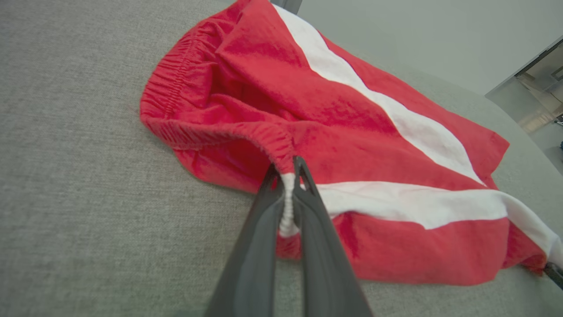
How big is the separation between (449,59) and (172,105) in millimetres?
961

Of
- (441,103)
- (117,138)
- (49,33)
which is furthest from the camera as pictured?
(441,103)

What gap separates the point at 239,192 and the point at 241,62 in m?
0.08

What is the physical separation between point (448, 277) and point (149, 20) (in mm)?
291

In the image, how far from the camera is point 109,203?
0.10m

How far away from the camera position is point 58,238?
85mm

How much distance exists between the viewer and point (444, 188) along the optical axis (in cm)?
14.7

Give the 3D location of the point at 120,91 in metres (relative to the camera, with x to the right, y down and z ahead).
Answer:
(-0.102, -0.037, 0.131)

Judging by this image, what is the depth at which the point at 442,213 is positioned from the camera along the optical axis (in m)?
0.13

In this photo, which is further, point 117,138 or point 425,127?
point 425,127

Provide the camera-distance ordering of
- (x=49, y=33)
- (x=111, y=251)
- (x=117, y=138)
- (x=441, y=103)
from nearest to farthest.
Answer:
(x=111, y=251)
(x=117, y=138)
(x=49, y=33)
(x=441, y=103)

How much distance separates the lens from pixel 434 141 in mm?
170

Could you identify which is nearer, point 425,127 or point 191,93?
point 191,93

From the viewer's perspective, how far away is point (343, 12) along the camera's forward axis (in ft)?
1.87

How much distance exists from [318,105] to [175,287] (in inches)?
5.03

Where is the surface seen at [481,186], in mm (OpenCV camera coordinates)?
(149, 27, 155)

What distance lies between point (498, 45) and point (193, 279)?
3.659ft

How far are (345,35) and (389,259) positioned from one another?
664 millimetres

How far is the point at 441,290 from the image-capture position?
136 mm

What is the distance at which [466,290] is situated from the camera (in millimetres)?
143

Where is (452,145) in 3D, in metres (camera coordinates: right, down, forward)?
(0.139, -0.004, 0.172)

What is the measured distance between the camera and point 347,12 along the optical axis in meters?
0.57

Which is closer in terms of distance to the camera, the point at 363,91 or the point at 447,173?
the point at 447,173
